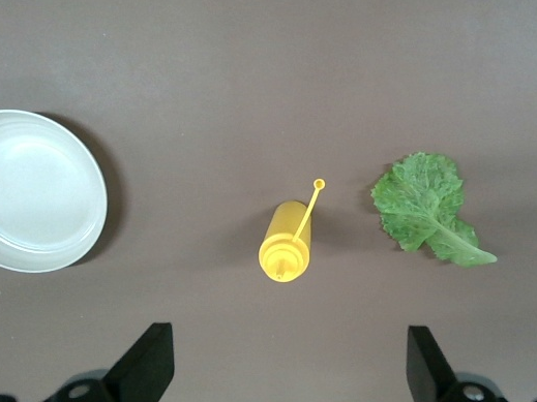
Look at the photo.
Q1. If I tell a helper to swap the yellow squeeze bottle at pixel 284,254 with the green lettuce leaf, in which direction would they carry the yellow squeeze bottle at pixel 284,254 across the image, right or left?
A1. Right.

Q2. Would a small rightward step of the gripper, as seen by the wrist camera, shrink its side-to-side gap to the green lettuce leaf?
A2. Yes.

